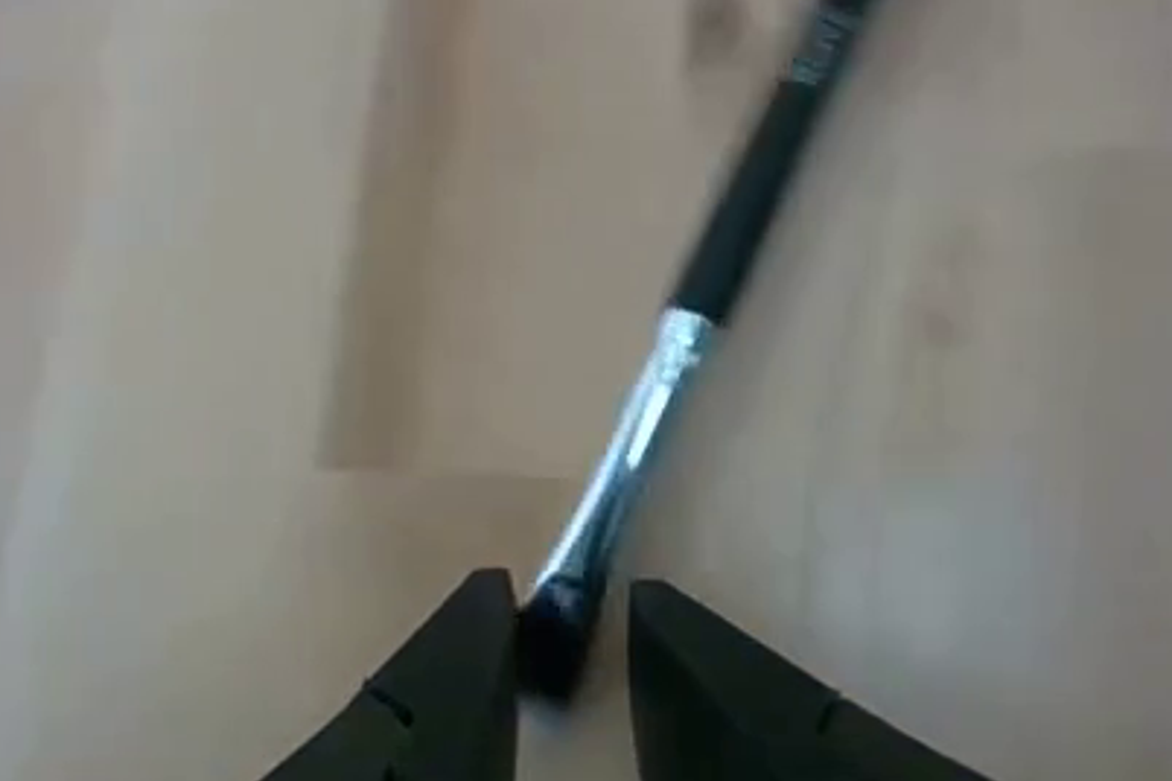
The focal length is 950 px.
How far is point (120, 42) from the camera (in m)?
0.146
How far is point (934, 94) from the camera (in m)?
0.123
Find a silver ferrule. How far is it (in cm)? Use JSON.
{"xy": [590, 540], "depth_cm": 11.6}
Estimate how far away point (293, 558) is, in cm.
12.3
